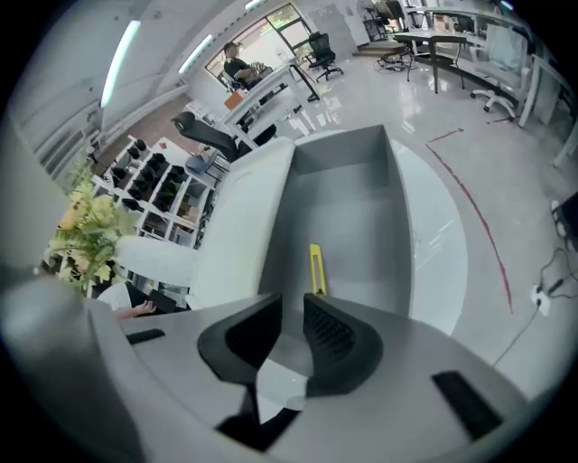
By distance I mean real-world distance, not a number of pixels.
The segment joining the spot at (172, 220) and the spot at (223, 173) has a length of 5 feet.
Of the spot at (200, 206) and the spot at (172, 220), the shallower in depth is the spot at (172, 220).
Taking the spot at (236, 116) as the reference, the spot at (223, 173) is farther away by 7 feet.
